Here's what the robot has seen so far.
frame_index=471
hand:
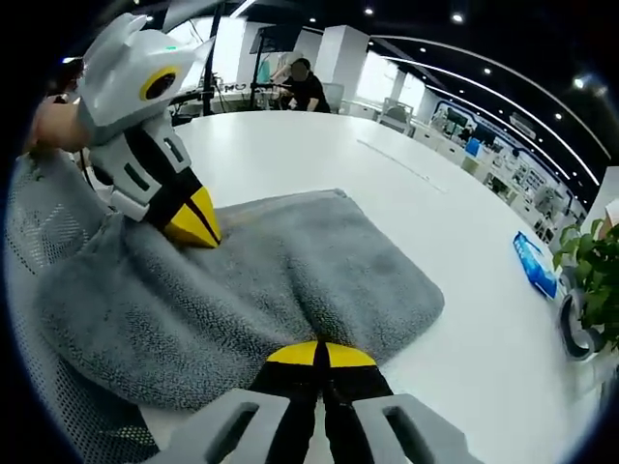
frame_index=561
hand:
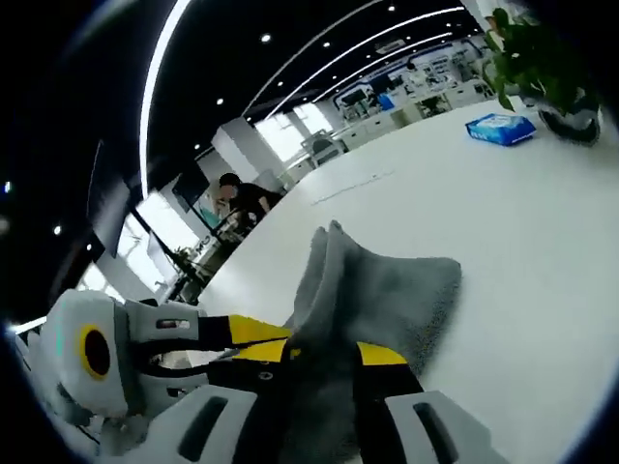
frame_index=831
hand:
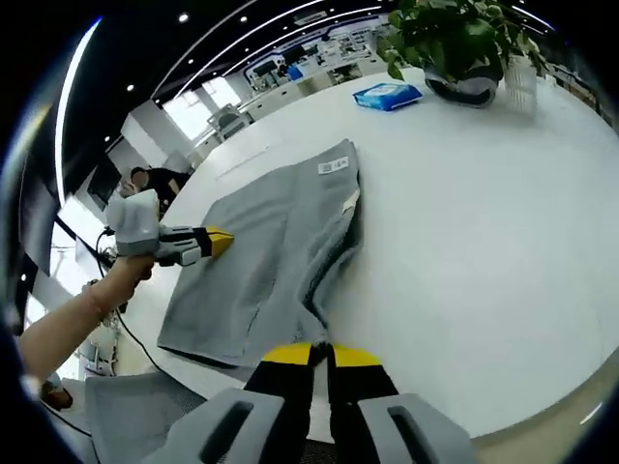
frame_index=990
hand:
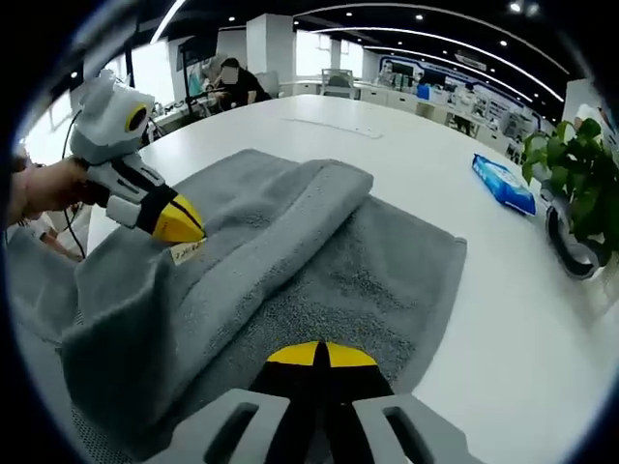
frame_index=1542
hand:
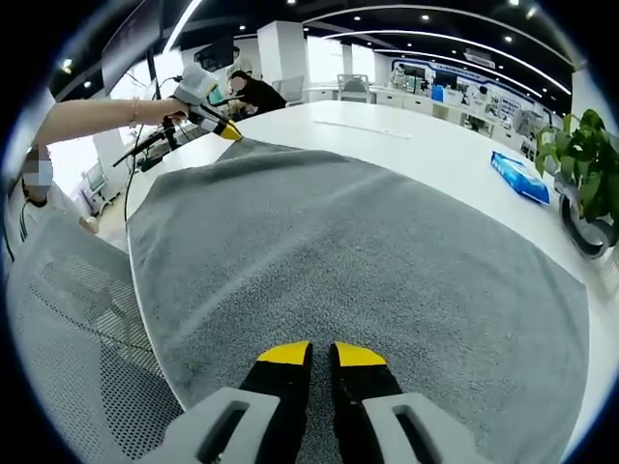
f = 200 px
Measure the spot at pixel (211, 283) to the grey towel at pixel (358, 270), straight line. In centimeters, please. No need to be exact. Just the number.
12
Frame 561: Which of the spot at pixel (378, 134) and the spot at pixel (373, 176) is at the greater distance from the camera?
spot at pixel (378, 134)
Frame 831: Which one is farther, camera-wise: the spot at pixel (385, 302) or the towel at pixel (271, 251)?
towel at pixel (271, 251)
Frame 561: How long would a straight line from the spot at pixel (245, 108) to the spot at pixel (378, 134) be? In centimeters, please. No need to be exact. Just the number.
306
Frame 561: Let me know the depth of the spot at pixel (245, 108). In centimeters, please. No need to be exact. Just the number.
345
